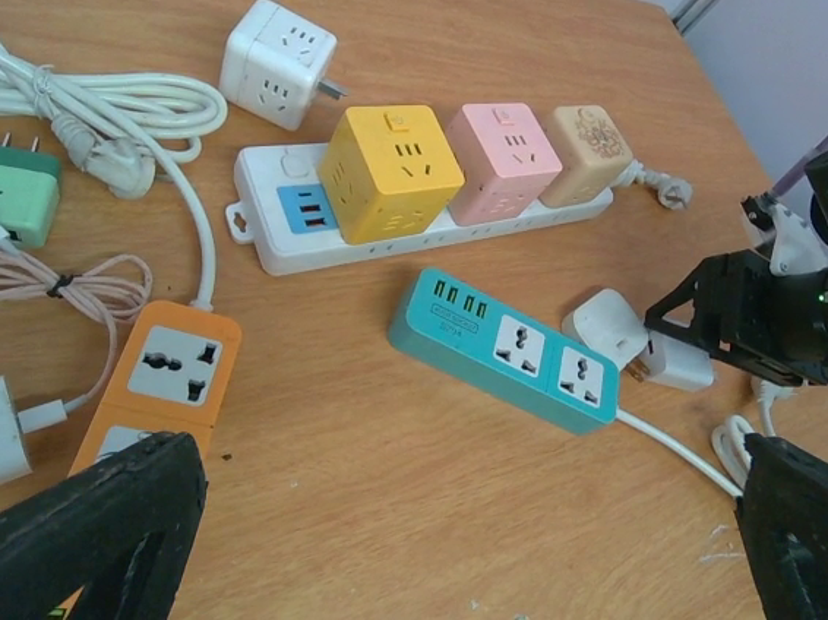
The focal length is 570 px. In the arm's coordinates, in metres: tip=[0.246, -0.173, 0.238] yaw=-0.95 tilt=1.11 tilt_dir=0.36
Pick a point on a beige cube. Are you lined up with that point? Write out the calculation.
Beige cube: pixel (593, 151)
Spot straight below the gripper: (234, 579)
Gap right in the image ≈ 0.169 m
Gap up in the image ≈ 0.274 m
Image right, in the arm's axes = (cos(yaw), sin(yaw)) = (cos(-0.95), sin(-0.95)) = (0.582, -0.813)
Image up, in the arm's axes = (-sin(yaw), cos(yaw)) = (0.813, 0.582)
Move = gap right × image right + gap up × image up = 0.169 × (0.582, -0.813) + 0.274 × (0.813, 0.582) = (0.321, 0.022) m
Goal = tip + move = (0.246, -0.173) + (0.321, 0.022) = (0.567, -0.151) m
Length of the move = √(0.321² + 0.022²) = 0.322 m
Lined up (within 0.02 m)? 0.322 ≥ 0.02, so no
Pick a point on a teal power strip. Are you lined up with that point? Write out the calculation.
Teal power strip: pixel (449, 326)
Spot straight below the gripper: (234, 579)
Gap right in the image ≈ 0.090 m
Gap up in the image ≈ 0.142 m
Image right, in the arm's axes = (cos(yaw), sin(yaw)) = (cos(-0.95), sin(-0.95)) = (0.582, -0.813)
Image up, in the arm's axes = (-sin(yaw), cos(yaw)) = (0.813, 0.582)
Move = gap right × image right + gap up × image up = 0.090 × (0.582, -0.813) + 0.142 × (0.813, 0.582) = (0.168, 0.009) m
Goal = tip + move = (0.246, -0.173) + (0.168, 0.009) = (0.414, -0.164) m
Length of the move = √(0.168² + 0.009²) = 0.168 m
Lined up (within 0.02 m)? 0.168 ≥ 0.02, so no
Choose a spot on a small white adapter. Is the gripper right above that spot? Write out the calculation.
Small white adapter: pixel (278, 53)
Spot straight below the gripper: (234, 579)
Gap right in the image ≈ -0.050 m (as if seen from straight overhead; perspective puts the point's pixel right of the landing spot)
Gap up in the image ≈ 0.286 m
Image right, in the arm's axes = (cos(yaw), sin(yaw)) = (cos(-0.95), sin(-0.95)) = (0.582, -0.813)
Image up, in the arm's axes = (-sin(yaw), cos(yaw)) = (0.813, 0.582)
Move = gap right × image right + gap up × image up = -0.050 × (0.582, -0.813) + 0.286 × (0.813, 0.582) = (0.203, 0.207) m
Goal = tip + move = (0.246, -0.173) + (0.203, 0.207) = (0.449, 0.034) m
Length of the move = √(0.203² + 0.207²) = 0.290 m
Lined up (within 0.02 m)? 0.290 ≥ 0.02, so no
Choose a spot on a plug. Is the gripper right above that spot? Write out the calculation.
Plug: pixel (31, 174)
Spot straight below the gripper: (234, 579)
Gap right in the image ≈ -0.143 m
Gap up in the image ≈ 0.169 m
Image right, in the arm's axes = (cos(yaw), sin(yaw)) = (cos(-0.95), sin(-0.95)) = (0.582, -0.813)
Image up, in the arm's axes = (-sin(yaw), cos(yaw)) = (0.813, 0.582)
Move = gap right × image right + gap up × image up = -0.143 × (0.582, -0.813) + 0.169 × (0.813, 0.582) = (0.054, 0.215) m
Goal = tip + move = (0.246, -0.173) + (0.054, 0.215) = (0.300, 0.042) m
Length of the move = √(0.054² + 0.215²) = 0.222 m
Lined up (within 0.02 m)? 0.222 ≥ 0.02, so no
